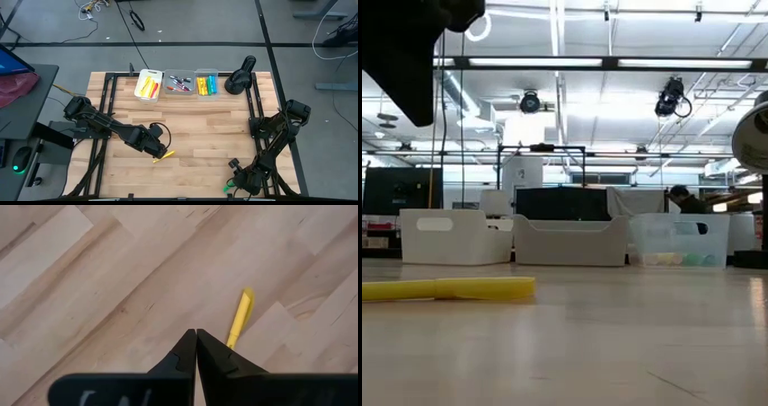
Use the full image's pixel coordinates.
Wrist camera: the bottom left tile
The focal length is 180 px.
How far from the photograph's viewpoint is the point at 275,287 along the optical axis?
239mm

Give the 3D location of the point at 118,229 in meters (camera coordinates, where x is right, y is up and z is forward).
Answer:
(-0.079, 0.098, 0.228)

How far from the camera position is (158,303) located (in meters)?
0.23

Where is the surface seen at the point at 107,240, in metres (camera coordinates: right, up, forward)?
(-0.092, 0.084, 0.227)

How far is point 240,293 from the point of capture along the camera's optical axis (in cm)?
23.6

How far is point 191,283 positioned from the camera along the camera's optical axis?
0.764 feet

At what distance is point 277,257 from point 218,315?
0.366 ft

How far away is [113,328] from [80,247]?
4.28 inches

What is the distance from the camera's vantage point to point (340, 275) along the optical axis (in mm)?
244

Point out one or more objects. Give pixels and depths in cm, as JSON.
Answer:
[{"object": "marker", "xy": [240, 318], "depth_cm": 22.8}]

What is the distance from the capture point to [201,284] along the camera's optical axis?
23.3 cm

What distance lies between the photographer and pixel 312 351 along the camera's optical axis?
0.793 ft

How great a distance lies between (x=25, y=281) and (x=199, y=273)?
8.51 inches

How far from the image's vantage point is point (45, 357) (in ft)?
0.73

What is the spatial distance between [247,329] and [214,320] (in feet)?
0.15
